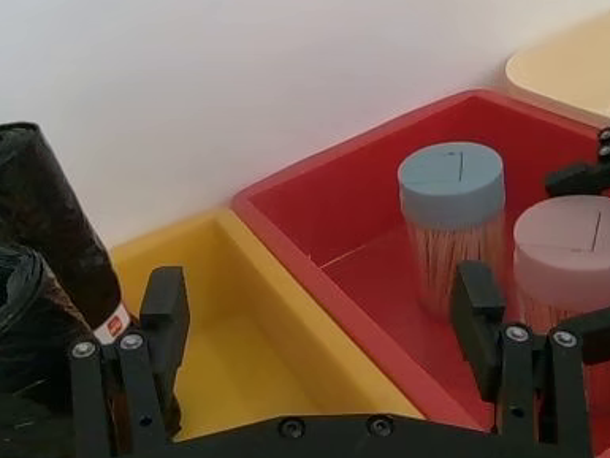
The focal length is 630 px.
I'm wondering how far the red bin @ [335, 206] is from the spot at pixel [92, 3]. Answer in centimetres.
Roughly 17.8 cm
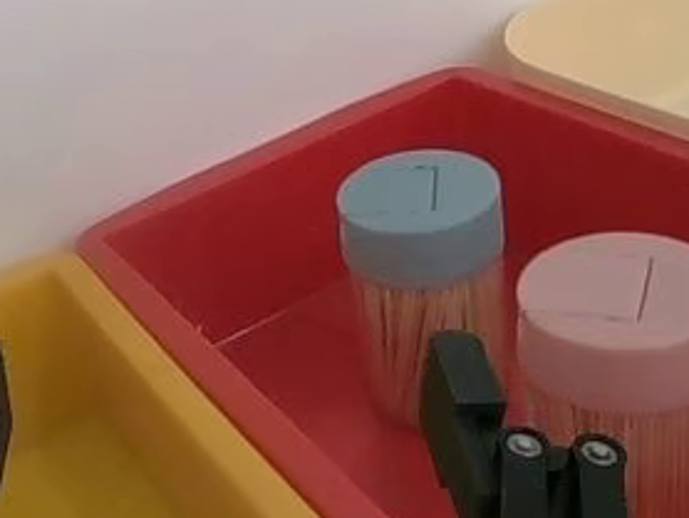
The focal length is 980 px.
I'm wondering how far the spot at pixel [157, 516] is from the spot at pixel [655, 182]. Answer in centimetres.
Roughly 21.0 cm
